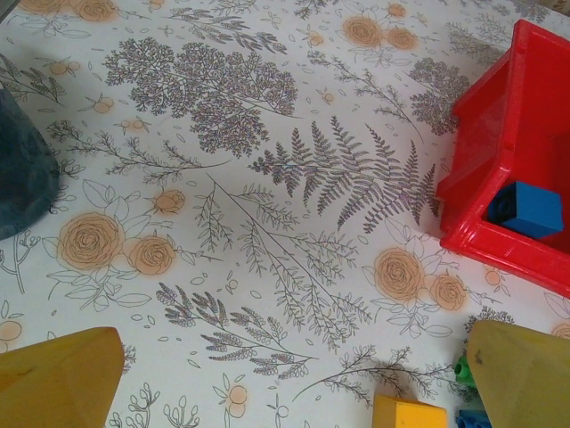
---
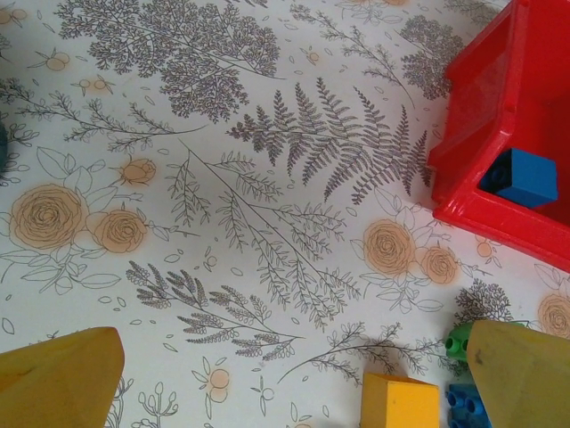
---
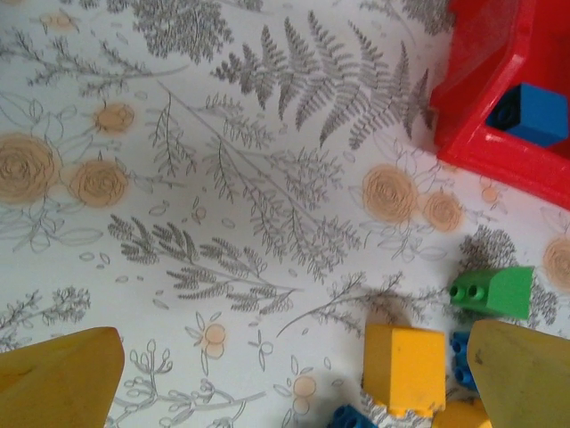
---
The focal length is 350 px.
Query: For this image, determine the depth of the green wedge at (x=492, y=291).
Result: 19.7 cm
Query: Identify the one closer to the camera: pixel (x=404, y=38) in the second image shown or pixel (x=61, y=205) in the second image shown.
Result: pixel (x=61, y=205) in the second image shown
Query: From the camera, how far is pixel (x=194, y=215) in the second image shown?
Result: 22.1 cm
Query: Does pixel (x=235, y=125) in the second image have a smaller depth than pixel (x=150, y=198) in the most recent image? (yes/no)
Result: no
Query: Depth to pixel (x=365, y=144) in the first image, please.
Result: 29.4 cm
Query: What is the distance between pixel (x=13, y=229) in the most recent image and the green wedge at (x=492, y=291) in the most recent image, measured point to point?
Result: 26.1 cm
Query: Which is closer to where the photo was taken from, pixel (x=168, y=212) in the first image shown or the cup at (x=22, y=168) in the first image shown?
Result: the cup at (x=22, y=168) in the first image shown
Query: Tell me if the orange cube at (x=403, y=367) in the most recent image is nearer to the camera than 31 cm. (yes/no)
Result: yes
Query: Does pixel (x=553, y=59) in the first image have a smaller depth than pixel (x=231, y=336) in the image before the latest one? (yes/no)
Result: no
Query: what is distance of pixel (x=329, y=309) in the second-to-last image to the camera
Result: 22.3 cm
